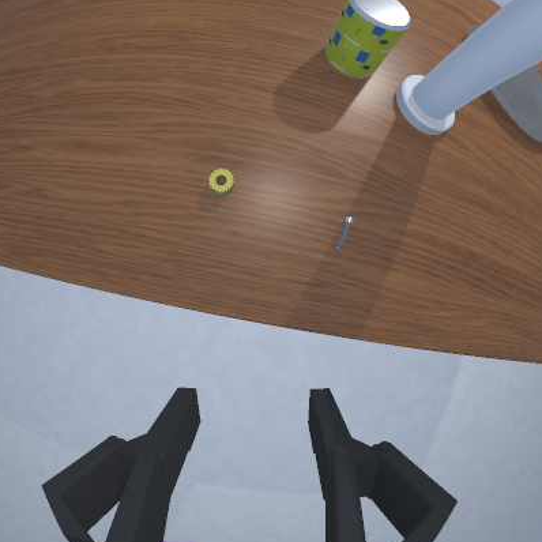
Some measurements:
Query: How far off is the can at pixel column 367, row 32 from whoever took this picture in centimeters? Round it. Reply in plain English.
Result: The can at pixel column 367, row 32 is at a depth of 23 cm.
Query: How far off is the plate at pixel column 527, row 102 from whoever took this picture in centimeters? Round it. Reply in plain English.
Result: The plate at pixel column 527, row 102 is at a depth of 36 cm.
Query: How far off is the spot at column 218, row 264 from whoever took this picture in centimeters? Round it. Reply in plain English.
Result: The spot at column 218, row 264 is at a depth of 31 cm.
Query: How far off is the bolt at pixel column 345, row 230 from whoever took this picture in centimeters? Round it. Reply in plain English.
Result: The bolt at pixel column 345, row 230 is at a depth of 32 cm.
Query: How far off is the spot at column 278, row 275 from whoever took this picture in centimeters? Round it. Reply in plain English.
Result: The spot at column 278, row 275 is at a depth of 32 cm.
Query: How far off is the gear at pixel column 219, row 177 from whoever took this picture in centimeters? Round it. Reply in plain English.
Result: The gear at pixel column 219, row 177 is at a depth of 30 cm.
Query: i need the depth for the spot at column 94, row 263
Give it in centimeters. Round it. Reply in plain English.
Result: From the viewpoint of this photo, the spot at column 94, row 263 is 30 cm away.
